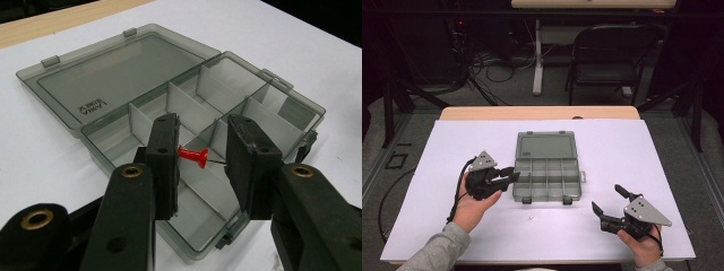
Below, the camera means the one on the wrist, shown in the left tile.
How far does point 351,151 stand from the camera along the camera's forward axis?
26.8cm

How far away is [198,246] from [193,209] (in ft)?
0.098

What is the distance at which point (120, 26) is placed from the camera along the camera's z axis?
37.6 cm

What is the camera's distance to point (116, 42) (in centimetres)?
33.7

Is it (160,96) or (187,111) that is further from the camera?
(160,96)

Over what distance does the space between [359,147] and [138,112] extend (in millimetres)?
251

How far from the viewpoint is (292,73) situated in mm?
352

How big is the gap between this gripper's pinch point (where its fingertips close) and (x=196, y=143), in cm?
9.8

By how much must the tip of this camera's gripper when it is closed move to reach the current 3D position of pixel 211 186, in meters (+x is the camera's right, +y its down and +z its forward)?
(0.011, 0.032, 0.076)

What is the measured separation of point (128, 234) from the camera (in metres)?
0.054

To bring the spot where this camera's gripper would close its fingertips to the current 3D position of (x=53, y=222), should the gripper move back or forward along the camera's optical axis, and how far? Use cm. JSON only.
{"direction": "back", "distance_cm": 5.2}

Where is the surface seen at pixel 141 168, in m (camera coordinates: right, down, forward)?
(-0.012, 0.010, 0.077)

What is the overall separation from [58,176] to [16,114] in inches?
3.56

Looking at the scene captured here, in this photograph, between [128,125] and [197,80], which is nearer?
[128,125]

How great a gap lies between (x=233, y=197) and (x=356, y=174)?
0.163 meters

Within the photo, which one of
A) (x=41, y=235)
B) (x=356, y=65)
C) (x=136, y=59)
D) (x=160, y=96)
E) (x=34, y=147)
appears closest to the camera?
(x=41, y=235)

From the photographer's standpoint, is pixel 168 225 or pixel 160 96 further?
pixel 160 96

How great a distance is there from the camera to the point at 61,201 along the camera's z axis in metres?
0.199

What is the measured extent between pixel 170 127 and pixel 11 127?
21.2cm

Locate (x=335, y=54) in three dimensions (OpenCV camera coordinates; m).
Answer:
(0.259, -0.136, 0.402)

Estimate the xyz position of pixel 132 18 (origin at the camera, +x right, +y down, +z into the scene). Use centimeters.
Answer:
(-7.7, -18.8, 39.4)

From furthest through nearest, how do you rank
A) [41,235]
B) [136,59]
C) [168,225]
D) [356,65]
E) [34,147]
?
[356,65], [136,59], [34,147], [168,225], [41,235]

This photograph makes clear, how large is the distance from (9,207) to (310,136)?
10.28 inches

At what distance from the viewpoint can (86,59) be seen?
0.306 metres

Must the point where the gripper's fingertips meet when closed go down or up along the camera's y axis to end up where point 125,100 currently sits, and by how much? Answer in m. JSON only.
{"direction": "up", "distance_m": 0.045}

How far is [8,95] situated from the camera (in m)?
0.264

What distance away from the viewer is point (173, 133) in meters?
0.094
